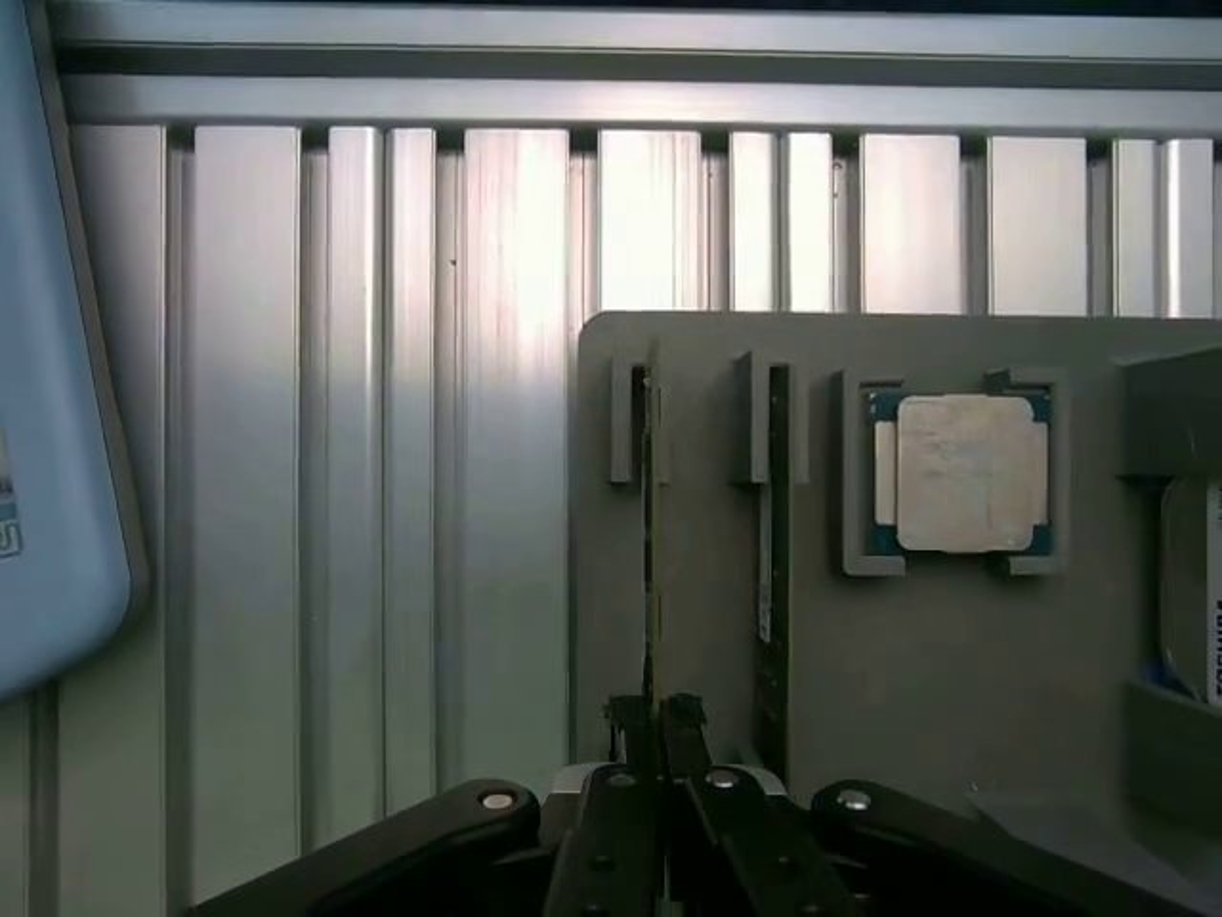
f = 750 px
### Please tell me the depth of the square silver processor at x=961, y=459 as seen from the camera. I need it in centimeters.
20.5

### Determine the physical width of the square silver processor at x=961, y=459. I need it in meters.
0.048

